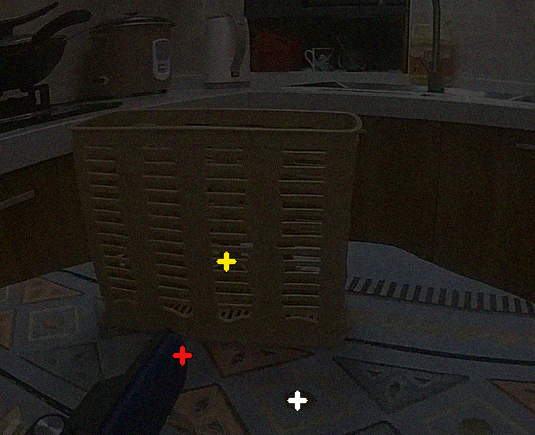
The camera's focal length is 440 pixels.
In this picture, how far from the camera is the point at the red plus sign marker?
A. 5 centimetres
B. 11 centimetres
B. 11 centimetres
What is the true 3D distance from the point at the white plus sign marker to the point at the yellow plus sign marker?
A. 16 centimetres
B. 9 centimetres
B. 9 centimetres
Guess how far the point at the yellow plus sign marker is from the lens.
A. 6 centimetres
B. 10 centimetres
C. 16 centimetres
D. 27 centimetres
D. 27 centimetres
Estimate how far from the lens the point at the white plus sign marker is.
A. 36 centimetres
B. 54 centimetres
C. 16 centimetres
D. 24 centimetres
D. 24 centimetres
